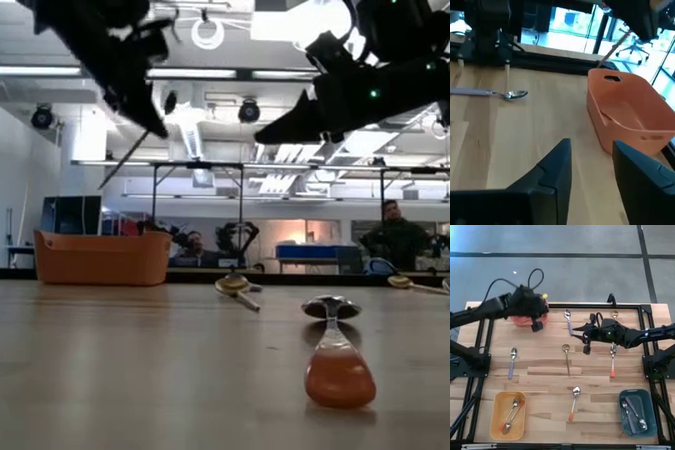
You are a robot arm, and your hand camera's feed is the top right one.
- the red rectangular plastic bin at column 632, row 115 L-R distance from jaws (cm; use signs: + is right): 11.6
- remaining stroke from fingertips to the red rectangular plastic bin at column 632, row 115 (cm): 35.0
